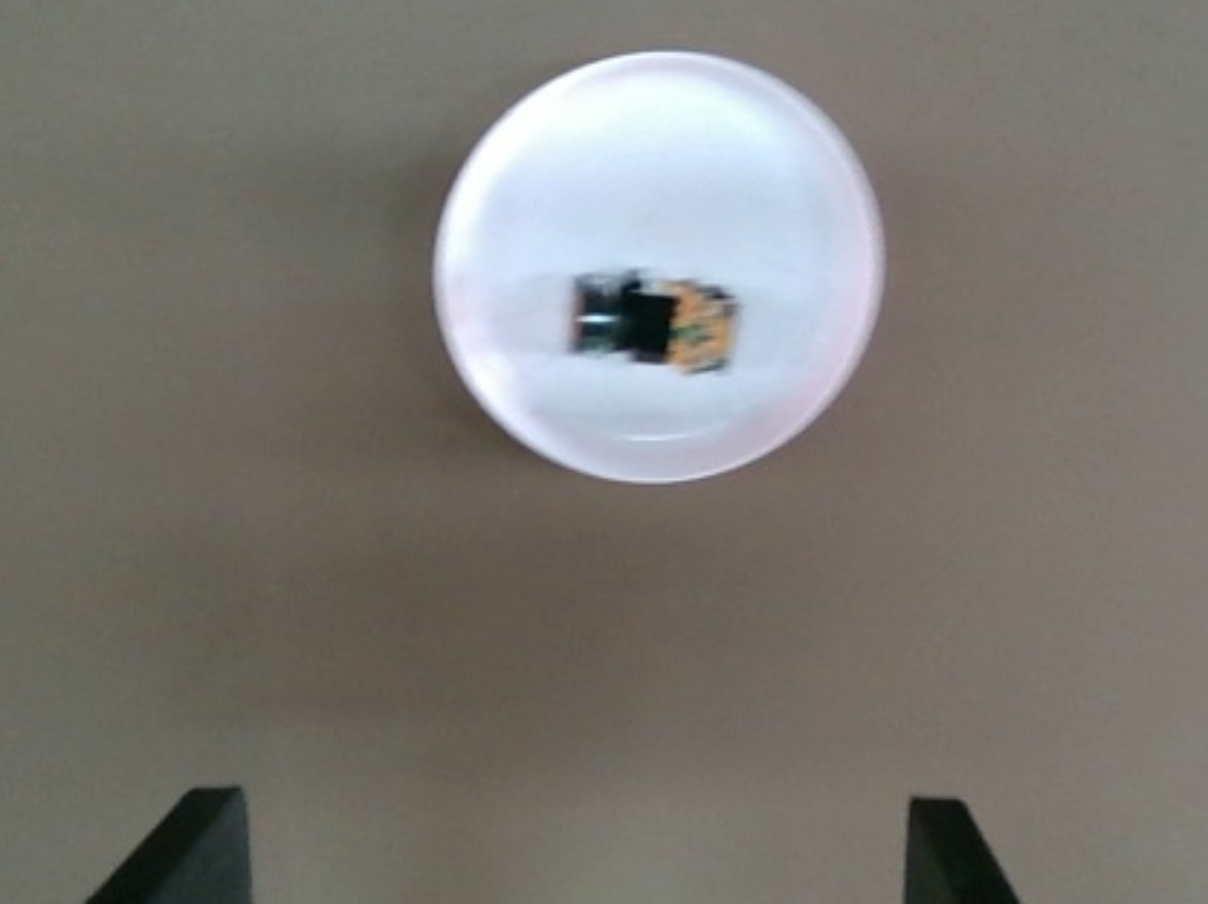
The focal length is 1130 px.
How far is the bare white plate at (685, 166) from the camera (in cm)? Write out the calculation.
Actual size ≈ 19.0 cm
Edge pixels: (435, 268), (882, 268)
Size in the image = 882 − 435 = 447 px
Distance from the camera = focal length × actual size ÷ size in the image = 1130 × 19.0 ÷ 447 = 48.0 cm
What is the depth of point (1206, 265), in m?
0.518
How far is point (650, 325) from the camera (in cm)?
48.0
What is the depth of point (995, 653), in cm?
58.0
